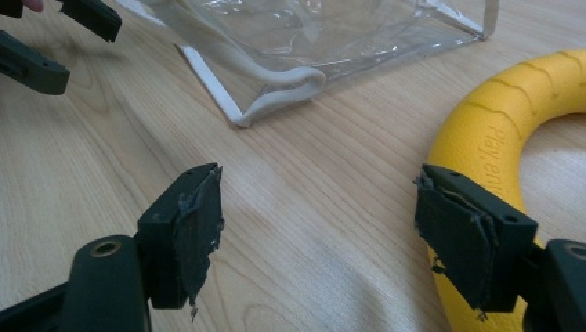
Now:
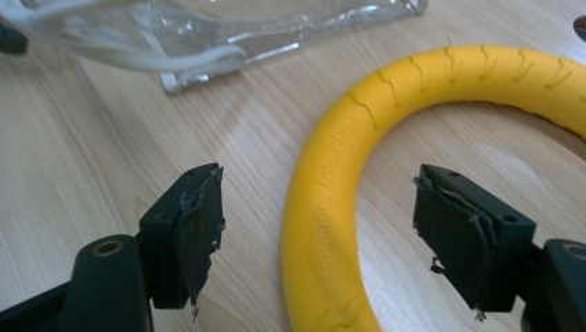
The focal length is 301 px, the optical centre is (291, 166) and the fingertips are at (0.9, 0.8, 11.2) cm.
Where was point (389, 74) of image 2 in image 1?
[512, 79]
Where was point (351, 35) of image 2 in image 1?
[422, 61]
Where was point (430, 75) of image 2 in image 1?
[559, 78]
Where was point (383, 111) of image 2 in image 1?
[522, 119]
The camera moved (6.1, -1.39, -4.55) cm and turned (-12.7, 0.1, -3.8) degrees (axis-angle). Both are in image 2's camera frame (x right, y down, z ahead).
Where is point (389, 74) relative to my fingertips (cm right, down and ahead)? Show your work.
Match in image 1: (512, 79)
Lens distortion: small
With the camera's turn undone = (512, 79) rotated by (12.7, -0.1, 3.8) degrees = (539, 18)
Parallax in x = 539 - 389 = 150 px
Pixels from centre = 539 - 291 = 248 px
Depth = (focal length · move right - pixels from centre · move ahead) / parallax = (301 · 6.1 - 248 · (-4.55)) / 150 = (1836.1 - (-1128.4)) / 150 = 2964.5 / 150 = 19.8 cm
Right of the camera = (x - centre x) · depth / focal length = (389 - 291) · 19.8 / 301 = 6.4 cm
Down from the camera = (y - centre y) · depth / focal length = (74 - 166) · 19.8 / 301 = -6.1 cm
Offset = (right, down, depth) - fingertips = (6.4, -6.1, 19.8) - (0.9, 0.8, 11.2) = (5.5, -6.9, 8.6) cm
If I closed now, would that point be between the fingertips? no
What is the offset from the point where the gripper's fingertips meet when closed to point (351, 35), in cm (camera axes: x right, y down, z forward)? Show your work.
Match in image 1: (422, 61)
Lens distortion: small
With the camera's turn undone = (422, 61) rotated by (12.7, -0.1, 3.8) degrees = (445, -11)
Parallax in x = 445 - 351 = 94 px
Pixels from centre = 445 - 291 = 154 px
Depth = (focal length · move right - pixels from centre · move ahead) / parallax = (301 · 6.1 - 154 · (-4.55)) / 94 = (1836.1 - (-700.7)) / 94 = 2536.8 / 94 = 27.0 cm
Right of the camera ≈ 5.4 cm
Down from the camera ≈ -11.9 cm
Offset = (right, down, depth) - fingertips = (5.4, -11.9, 27.0) - (0.9, 0.8, 11.2) = (4.5, -12.7, 15.8) cm
If I closed now, would that point be between the fingertips? no
